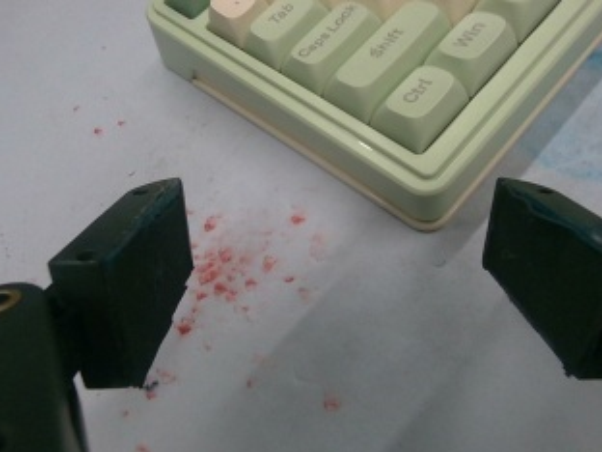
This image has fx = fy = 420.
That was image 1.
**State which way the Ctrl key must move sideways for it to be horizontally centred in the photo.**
Left

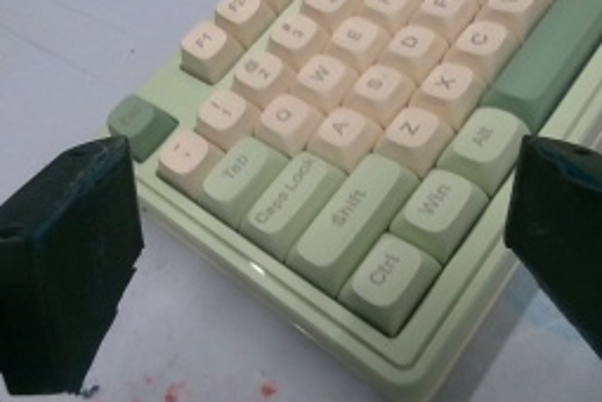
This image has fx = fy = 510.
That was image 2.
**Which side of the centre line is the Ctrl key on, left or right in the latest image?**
Right

